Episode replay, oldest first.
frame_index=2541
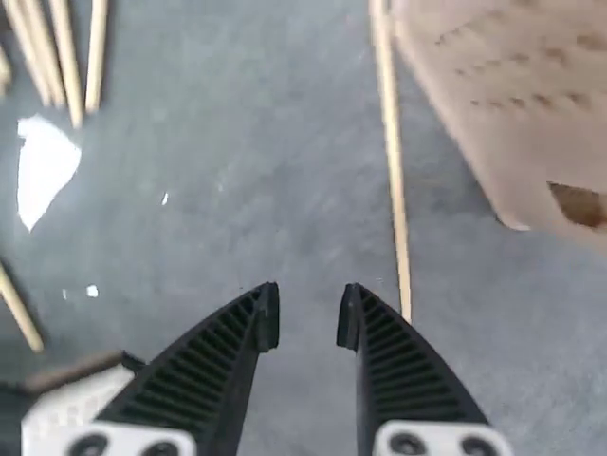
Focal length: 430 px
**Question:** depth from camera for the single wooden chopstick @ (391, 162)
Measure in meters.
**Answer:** 0.221

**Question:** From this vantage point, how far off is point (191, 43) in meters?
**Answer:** 0.200

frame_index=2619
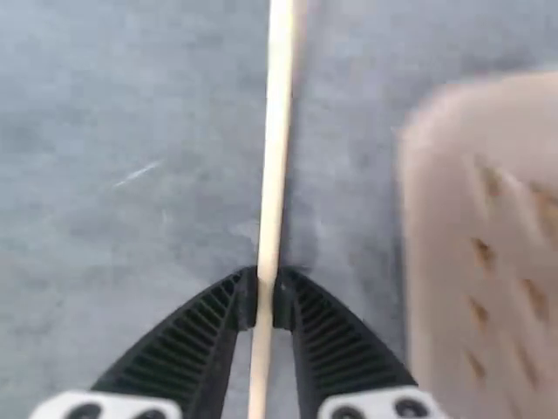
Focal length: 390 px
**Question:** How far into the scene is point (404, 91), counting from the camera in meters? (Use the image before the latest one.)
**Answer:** 0.215

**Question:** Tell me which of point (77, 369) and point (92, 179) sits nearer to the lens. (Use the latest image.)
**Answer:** point (92, 179)

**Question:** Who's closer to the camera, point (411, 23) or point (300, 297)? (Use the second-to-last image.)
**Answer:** point (411, 23)

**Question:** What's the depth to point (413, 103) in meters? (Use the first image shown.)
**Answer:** 0.217

